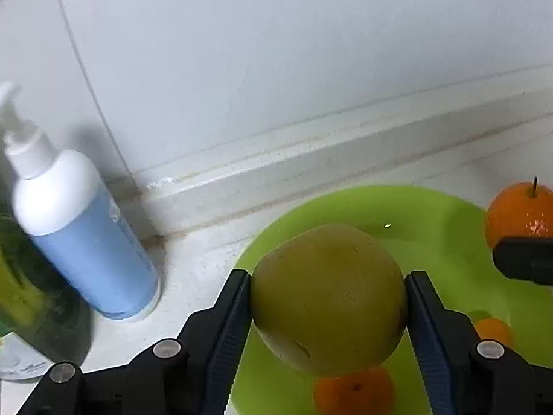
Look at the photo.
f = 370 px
Can I get the width of the big yellow-green fruit at (330, 293)?
=> 46 millimeters.
Let me know the depth of the big yellow-green fruit at (330, 293).
=> 96 millimeters.
depth of the green plate at (430, 231)
=> 270 millimeters.
